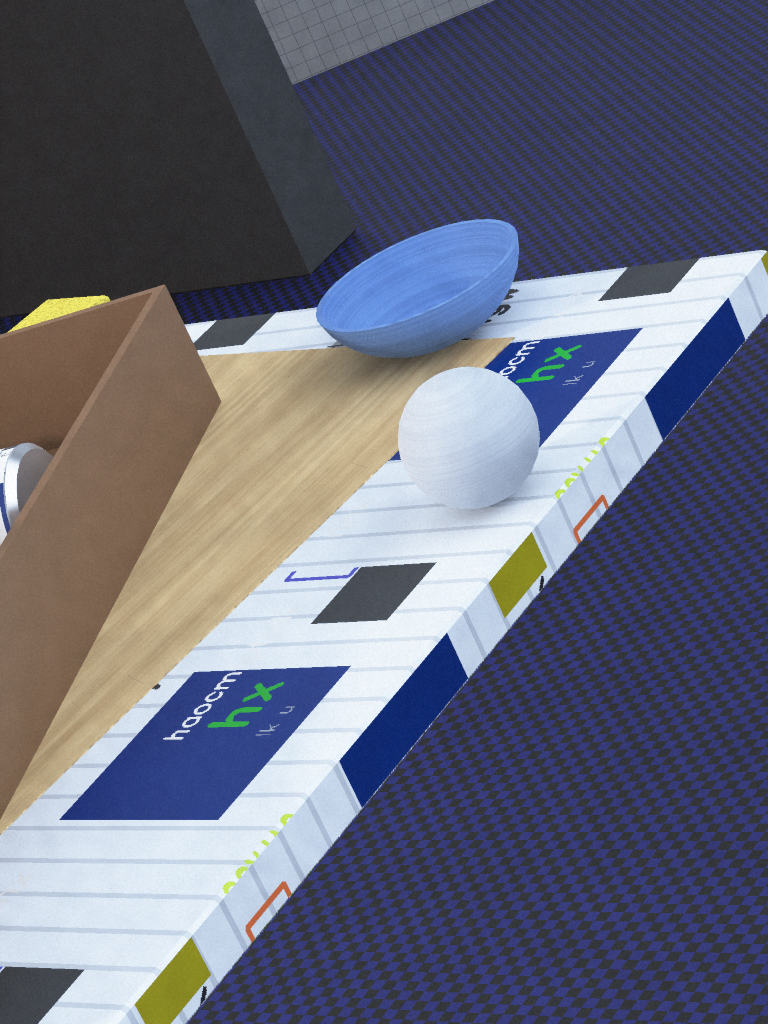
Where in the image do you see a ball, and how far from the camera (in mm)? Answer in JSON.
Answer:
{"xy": [468, 437], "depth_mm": 1519}

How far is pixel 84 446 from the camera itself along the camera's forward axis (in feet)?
5.405

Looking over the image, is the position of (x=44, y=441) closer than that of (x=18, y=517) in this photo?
No

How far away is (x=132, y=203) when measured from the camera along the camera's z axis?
3.888m

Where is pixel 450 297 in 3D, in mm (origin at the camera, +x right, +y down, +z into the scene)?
(36, -117, 1797)

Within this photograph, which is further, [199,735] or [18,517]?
[18,517]

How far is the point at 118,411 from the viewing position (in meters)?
1.692

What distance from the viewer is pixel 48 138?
12.789 feet

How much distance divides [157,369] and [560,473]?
11.14 inches

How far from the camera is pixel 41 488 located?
5.238ft

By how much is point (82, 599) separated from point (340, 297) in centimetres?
27.5

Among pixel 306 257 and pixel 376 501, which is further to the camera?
pixel 306 257

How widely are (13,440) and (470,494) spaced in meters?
0.402

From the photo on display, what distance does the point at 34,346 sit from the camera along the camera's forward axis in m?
1.813

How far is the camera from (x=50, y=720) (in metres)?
1.545

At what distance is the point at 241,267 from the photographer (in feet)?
12.649

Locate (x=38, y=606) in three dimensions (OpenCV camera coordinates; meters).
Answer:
(-0.163, 0.045, 1.562)

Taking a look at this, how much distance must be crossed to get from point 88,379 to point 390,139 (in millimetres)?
2343
